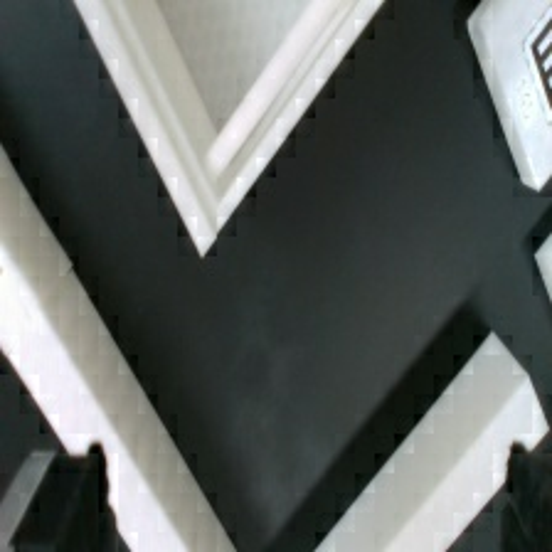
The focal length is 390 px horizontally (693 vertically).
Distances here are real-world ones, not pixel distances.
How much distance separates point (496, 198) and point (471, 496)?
81 mm

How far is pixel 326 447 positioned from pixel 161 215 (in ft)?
0.36

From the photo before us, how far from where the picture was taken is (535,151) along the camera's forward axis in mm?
176

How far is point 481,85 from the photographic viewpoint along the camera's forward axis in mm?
182

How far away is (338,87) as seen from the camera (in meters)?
0.18

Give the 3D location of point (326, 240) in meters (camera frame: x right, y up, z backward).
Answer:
(0.023, 0.009, -0.191)

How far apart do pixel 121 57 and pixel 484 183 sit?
0.16m

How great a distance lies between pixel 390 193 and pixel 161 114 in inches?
4.45

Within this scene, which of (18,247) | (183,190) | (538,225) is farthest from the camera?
(538,225)

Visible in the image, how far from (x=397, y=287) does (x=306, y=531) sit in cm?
9.2

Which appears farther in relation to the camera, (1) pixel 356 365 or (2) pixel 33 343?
(1) pixel 356 365

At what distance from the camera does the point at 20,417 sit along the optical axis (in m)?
0.20

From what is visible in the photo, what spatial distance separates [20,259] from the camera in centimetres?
16.1

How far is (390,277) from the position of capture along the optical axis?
0.642 ft

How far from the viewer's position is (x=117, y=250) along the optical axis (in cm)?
18.8

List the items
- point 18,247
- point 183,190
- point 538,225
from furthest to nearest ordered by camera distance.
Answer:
point 538,225 → point 18,247 → point 183,190

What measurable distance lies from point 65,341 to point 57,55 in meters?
0.07

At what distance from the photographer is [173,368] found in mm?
199

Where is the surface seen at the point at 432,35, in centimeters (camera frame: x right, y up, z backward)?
(6.9, 6.0, -17.8)

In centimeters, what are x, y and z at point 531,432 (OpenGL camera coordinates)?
(11.5, -4.1, -17.8)

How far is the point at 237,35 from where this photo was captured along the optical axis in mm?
174

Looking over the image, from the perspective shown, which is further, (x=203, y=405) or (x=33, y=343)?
(x=203, y=405)

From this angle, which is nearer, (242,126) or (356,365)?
(242,126)
